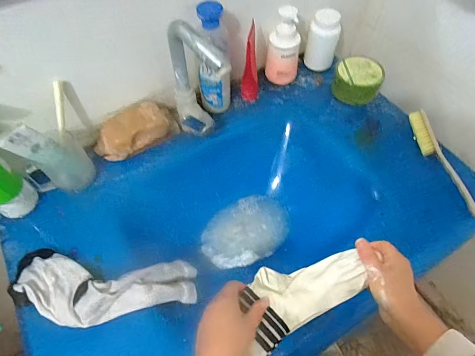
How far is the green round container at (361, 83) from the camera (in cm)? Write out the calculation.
Edges: (332, 80), (384, 80)
Physical size ≈ 11.1 cm
Size in pixels = 384 - 332 = 52 px
Focal length ≈ 330 px
Distance = focal length · physical size / size in pixels = 330 · 11.1 / 52 = 70.4 cm
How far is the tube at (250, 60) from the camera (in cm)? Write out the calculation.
Edges: (252, 20), (252, 102)
Physical size ≈ 16.8 cm
Size in pixels = 102 - 20 = 82 px
Distance = focal length · physical size / size in pixels = 330 · 16.8 / 82 = 67.6 cm
